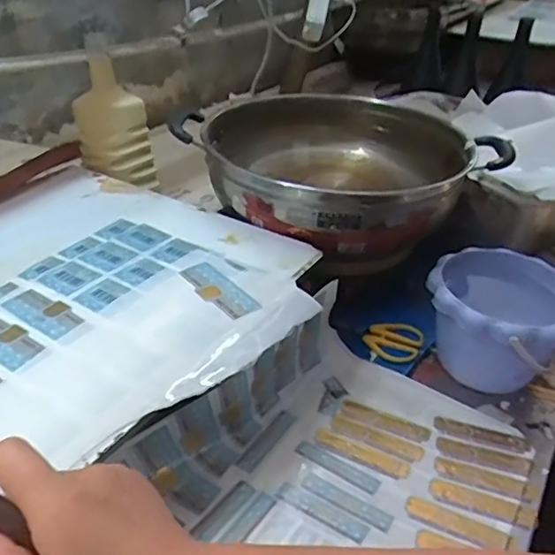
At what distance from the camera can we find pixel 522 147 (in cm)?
112.5

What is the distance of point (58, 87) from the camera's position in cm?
100.7

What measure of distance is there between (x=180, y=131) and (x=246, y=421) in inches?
13.67

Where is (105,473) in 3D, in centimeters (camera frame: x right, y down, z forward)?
(-8.8, 10.0, 29.0)

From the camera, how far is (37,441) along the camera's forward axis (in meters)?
0.39

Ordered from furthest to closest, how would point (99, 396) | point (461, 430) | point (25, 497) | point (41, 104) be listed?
point (41, 104) → point (461, 430) → point (99, 396) → point (25, 497)

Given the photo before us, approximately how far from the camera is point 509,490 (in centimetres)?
52.2

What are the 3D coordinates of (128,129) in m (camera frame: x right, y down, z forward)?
(-0.196, -0.195, 0.751)

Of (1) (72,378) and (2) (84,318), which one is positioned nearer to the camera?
(1) (72,378)

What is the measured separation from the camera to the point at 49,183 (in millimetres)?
725

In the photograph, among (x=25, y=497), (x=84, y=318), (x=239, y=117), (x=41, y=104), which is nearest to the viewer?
(x=25, y=497)

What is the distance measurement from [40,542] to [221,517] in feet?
0.83

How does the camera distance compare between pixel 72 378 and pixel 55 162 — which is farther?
pixel 55 162

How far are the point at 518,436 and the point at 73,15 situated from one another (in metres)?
1.00

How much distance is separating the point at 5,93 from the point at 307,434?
2.548ft

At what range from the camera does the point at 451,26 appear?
1.23 metres

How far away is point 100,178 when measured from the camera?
2.431ft

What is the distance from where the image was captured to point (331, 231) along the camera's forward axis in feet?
1.96

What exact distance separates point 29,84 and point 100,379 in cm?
71.9

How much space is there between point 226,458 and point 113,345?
0.517 feet

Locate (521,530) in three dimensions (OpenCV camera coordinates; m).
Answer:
(0.210, 0.217, 0.489)

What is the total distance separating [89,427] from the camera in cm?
39.9

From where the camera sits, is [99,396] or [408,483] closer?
[99,396]
